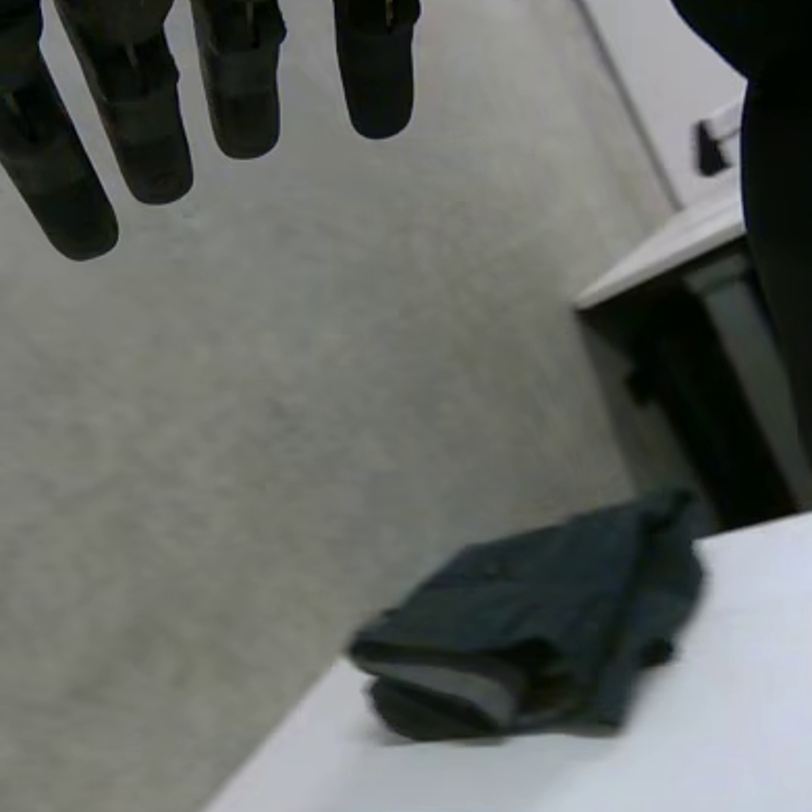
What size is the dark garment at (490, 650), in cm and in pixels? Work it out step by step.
Physical size ≈ 25.3 cm
Opposite edges: (372, 683), (697, 593)
Size in the image = √((697 − 372)² + (683 − 593)²) = 337 px
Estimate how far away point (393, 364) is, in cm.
116.6
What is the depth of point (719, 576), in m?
0.64
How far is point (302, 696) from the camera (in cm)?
86.0
